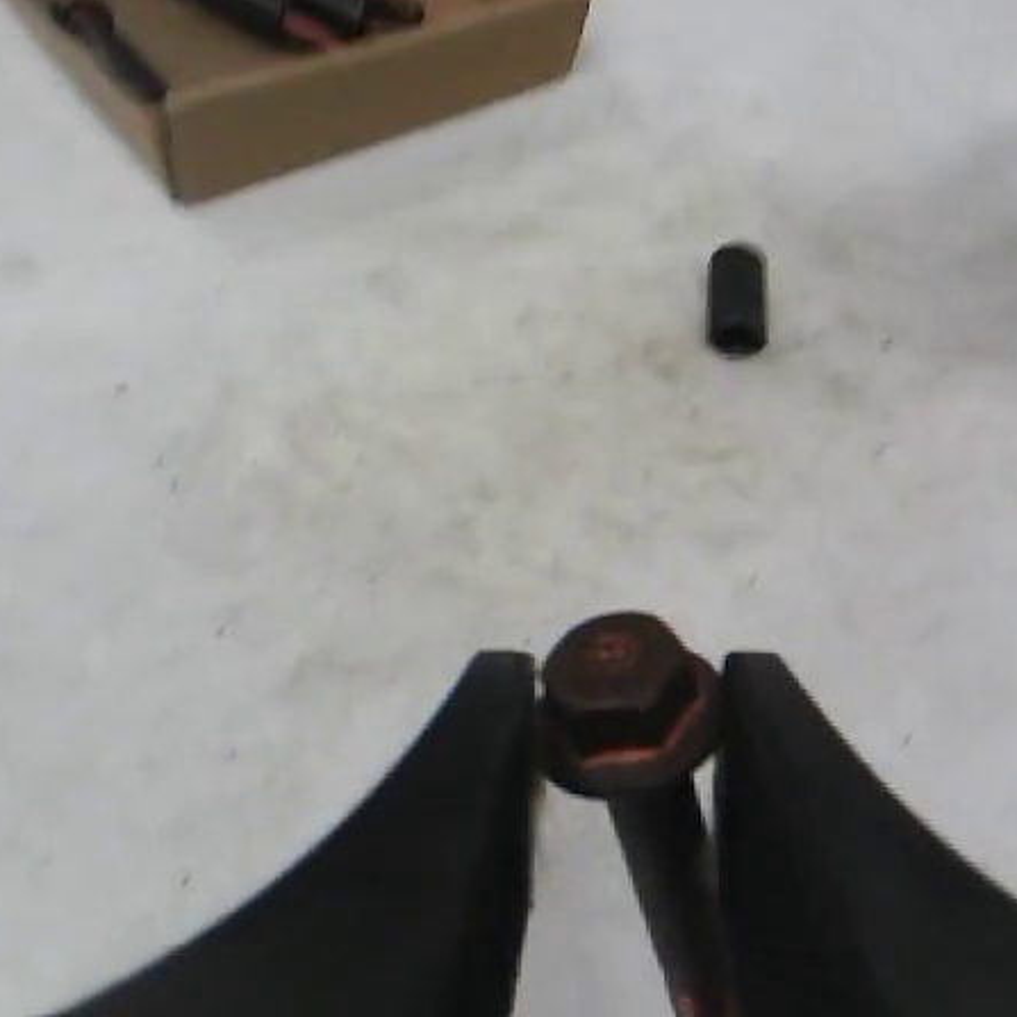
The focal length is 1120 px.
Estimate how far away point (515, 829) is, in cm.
10.0
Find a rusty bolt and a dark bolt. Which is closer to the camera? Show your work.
Rusty bolt: at (631, 699), depth: about 10.6 cm
Dark bolt: at (85, 17), depth: about 35.3 cm
Compare the depths: 10.6 < 35.3
Closer: rusty bolt
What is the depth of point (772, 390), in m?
0.327
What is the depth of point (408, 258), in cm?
33.2
